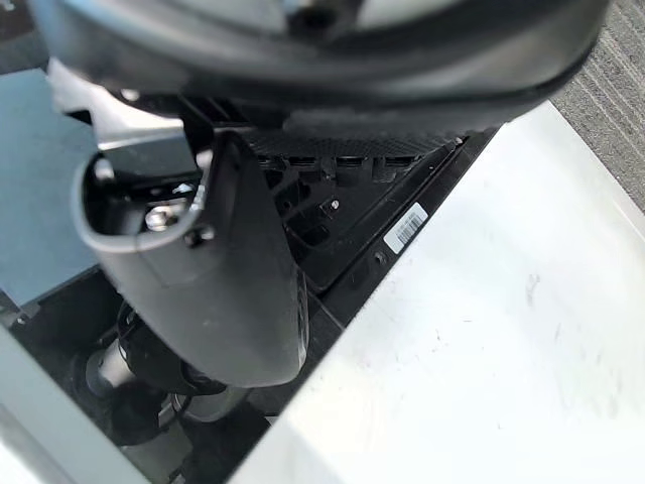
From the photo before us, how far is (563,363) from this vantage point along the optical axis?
0.725ft

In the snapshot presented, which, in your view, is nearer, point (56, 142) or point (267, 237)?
point (267, 237)

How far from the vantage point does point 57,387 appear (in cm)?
8.1

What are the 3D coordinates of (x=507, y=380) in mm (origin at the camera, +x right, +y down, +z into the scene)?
(112, 83, 187)

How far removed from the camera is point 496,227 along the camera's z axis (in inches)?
9.87

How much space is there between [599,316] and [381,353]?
0.254 m

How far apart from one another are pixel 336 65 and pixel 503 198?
11.11 inches

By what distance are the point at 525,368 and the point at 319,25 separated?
23.4cm

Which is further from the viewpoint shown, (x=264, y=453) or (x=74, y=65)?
(x=264, y=453)

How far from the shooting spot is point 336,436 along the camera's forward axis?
0.125 m

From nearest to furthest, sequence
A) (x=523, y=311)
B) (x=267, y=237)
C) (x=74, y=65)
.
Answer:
(x=74, y=65) < (x=267, y=237) < (x=523, y=311)

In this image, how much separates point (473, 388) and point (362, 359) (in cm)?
7.4

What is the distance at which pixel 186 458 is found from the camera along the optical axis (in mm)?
98

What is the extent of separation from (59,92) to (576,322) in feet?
1.103

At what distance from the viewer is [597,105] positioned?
19.82 inches

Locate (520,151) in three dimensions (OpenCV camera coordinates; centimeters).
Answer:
(21.3, -10.5, 33.2)

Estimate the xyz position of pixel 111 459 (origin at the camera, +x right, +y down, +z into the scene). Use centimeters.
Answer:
(-5.5, 5.4, 7.7)

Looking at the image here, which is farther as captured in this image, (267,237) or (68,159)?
(68,159)

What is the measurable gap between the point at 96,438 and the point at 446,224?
8.50 inches

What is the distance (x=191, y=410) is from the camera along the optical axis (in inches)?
4.06

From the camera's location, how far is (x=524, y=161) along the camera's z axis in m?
0.325

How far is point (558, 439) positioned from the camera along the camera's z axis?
18.8 cm

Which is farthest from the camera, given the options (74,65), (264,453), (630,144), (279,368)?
(630,144)
